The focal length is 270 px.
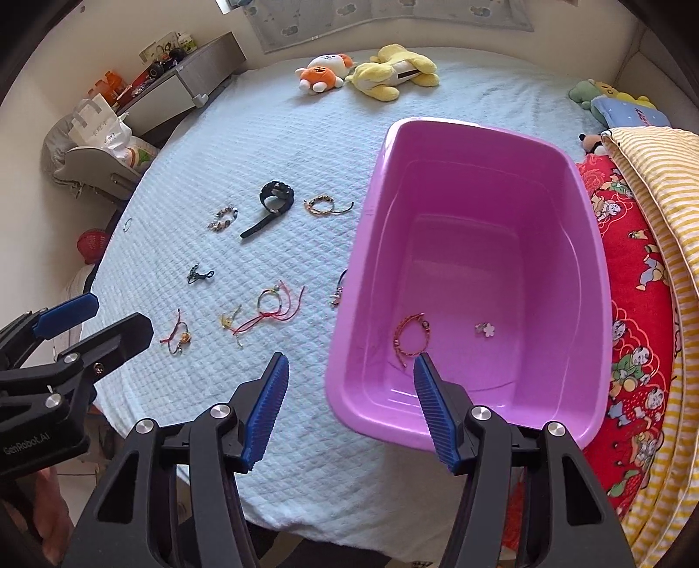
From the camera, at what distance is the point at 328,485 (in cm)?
32.2

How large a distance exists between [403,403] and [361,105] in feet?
2.27

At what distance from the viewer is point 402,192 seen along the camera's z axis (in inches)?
13.39

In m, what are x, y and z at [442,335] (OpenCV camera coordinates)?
(0.129, 0.053, 0.364)

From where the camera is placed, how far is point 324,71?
57.5 centimetres

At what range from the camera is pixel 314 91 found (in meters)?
0.63

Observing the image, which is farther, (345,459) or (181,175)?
(181,175)

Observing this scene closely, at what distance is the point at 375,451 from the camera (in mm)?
329

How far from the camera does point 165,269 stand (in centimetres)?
52.4

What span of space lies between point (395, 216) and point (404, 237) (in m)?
0.09

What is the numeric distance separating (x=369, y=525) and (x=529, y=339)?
13.96 inches

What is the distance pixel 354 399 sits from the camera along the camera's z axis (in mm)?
196

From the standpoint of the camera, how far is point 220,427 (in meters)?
0.07

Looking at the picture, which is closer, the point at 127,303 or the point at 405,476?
the point at 405,476

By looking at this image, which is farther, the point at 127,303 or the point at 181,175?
the point at 181,175

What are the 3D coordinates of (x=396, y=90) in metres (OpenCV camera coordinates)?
(0.121, -0.550, 0.547)

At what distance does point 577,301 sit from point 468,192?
0.23 m

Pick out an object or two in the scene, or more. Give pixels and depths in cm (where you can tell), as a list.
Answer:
- small flower charm (486, 329): 35.0 cm
- pink plastic tub (480, 132): 26.1 cm
- red bracelet (413, 339)
